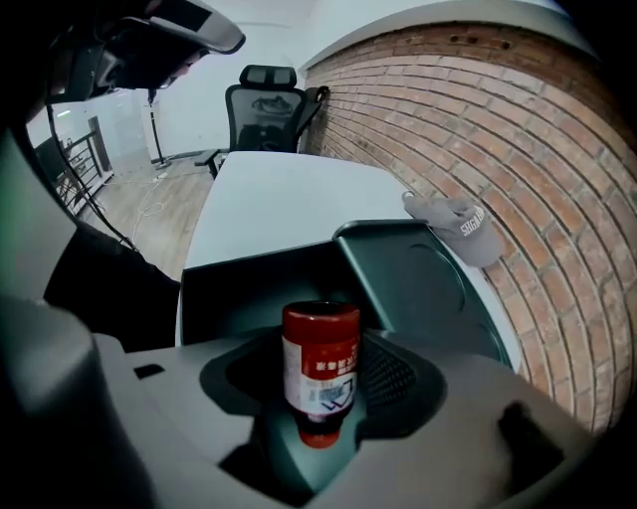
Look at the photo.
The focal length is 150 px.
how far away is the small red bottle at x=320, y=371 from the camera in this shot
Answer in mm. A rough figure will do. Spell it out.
Sixty-five millimetres
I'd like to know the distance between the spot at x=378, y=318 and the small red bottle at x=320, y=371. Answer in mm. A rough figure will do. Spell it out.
Forty-nine millimetres
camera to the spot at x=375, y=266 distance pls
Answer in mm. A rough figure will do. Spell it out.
One hundred fourteen millimetres
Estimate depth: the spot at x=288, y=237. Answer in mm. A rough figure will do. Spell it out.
Two hundred ten millimetres
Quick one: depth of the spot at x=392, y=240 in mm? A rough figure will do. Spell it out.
One hundred thirty-nine millimetres
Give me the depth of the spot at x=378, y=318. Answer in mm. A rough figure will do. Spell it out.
Ninety-one millimetres
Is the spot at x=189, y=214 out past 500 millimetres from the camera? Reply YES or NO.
YES
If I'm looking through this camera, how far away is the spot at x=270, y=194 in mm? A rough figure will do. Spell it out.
Two hundred sixty-three millimetres
